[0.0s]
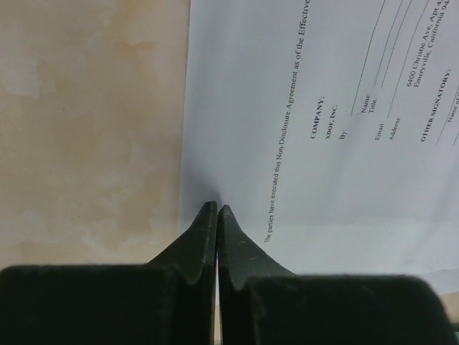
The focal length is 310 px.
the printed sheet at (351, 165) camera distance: 170 millimeters
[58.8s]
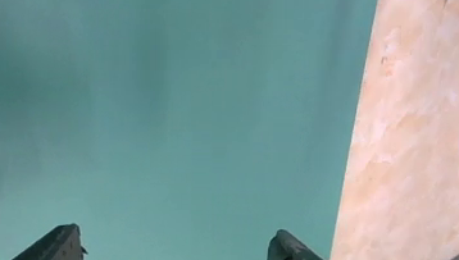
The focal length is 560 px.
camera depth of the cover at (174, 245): 248 millimeters
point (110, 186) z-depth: 209 millimeters
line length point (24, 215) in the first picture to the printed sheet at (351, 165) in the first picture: 159 millimeters
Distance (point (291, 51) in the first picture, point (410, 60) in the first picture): 66 millimeters
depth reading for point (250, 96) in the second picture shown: 240 millimeters
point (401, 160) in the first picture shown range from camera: 181 millimeters
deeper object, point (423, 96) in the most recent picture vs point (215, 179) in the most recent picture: Point (423, 96) in the most recent picture
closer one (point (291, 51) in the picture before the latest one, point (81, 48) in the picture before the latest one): Point (81, 48) in the picture before the latest one
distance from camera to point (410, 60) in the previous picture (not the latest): 156 millimeters
